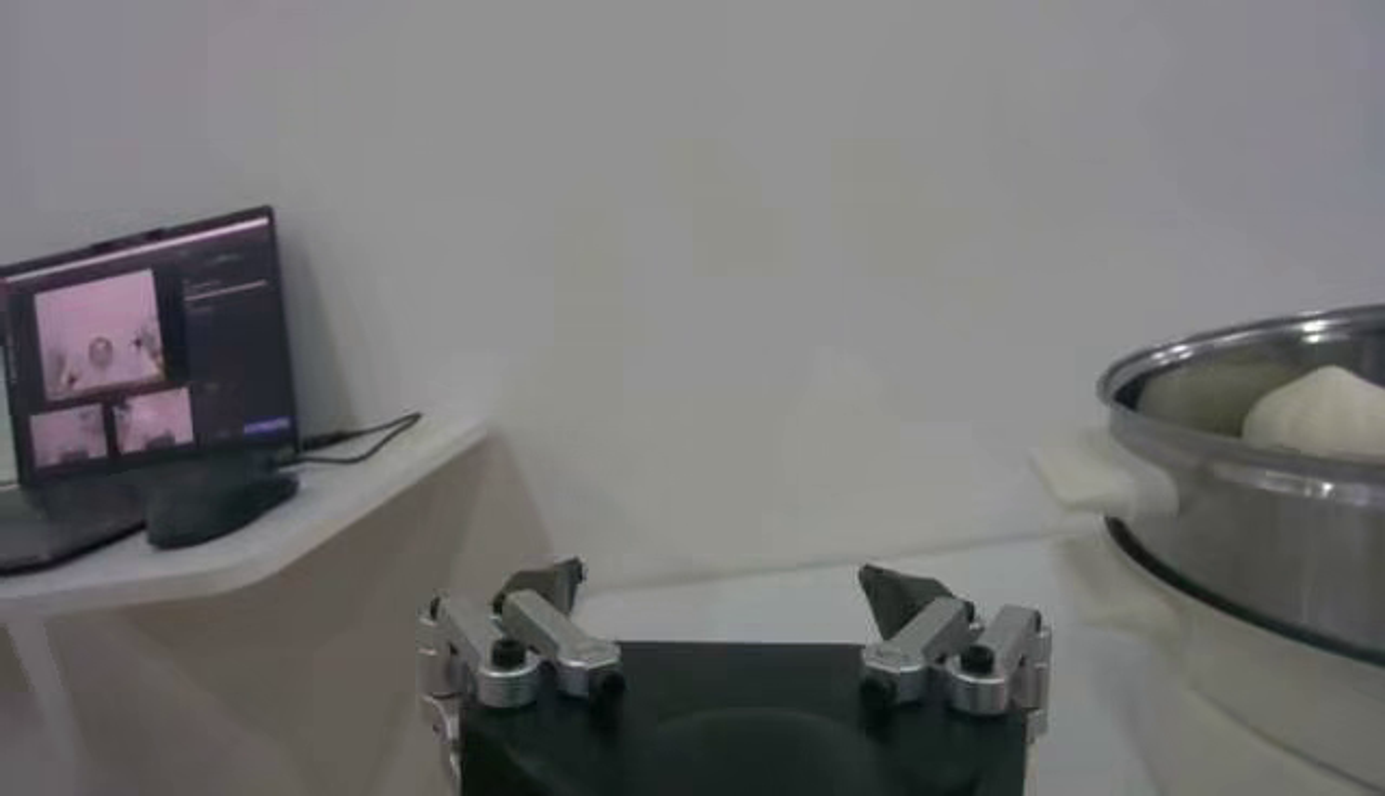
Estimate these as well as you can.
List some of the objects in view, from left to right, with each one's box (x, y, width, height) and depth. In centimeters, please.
- black laptop: [0, 208, 299, 365]; 73.5 cm
- black computer mouse: [147, 472, 152, 77]; 46.9 cm
- silver steamer pot: [1034, 305, 351, 361]; 25.6 cm
- white steamed bun: [1242, 366, 143, 95]; 37.8 cm

